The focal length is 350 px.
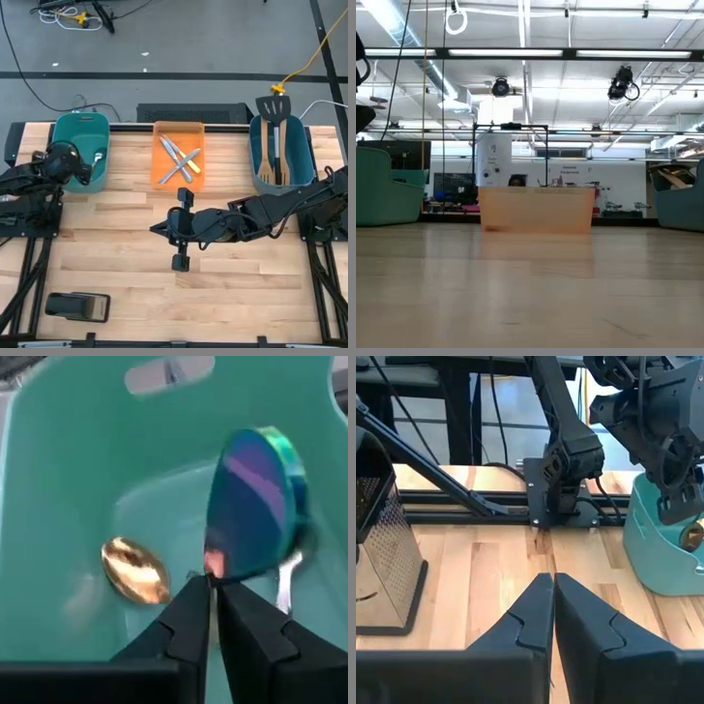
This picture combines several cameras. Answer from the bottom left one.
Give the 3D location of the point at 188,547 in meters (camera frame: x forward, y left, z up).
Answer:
(0.259, -0.010, -0.013)

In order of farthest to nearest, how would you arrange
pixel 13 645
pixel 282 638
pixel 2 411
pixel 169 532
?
pixel 2 411 > pixel 169 532 > pixel 13 645 > pixel 282 638

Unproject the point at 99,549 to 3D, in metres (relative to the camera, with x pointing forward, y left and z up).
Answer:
(0.246, 0.051, -0.014)

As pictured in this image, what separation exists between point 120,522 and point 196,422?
0.10 meters

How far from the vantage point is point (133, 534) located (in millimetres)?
271

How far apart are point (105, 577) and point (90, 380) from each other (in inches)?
5.00

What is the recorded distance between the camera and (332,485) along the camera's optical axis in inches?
8.97

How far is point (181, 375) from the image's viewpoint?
9.35 inches

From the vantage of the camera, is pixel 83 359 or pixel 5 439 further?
pixel 83 359

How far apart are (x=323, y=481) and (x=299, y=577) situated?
0.07m

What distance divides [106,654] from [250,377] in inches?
7.81

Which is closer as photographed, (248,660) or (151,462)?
(248,660)

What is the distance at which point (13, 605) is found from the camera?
134 mm

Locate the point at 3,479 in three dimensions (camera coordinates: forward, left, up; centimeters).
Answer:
(16.0, 7.7, 2.3)

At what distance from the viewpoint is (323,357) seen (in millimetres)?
207

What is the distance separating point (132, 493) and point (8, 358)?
2211 millimetres

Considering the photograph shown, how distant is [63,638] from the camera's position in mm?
161

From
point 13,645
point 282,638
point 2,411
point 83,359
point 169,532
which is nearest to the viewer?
point 282,638

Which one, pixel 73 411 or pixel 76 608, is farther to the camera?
pixel 73 411

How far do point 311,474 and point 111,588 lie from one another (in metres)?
0.16

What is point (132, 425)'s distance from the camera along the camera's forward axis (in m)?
0.25

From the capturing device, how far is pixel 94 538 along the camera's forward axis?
0.803 feet

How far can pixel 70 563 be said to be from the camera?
19.4 centimetres
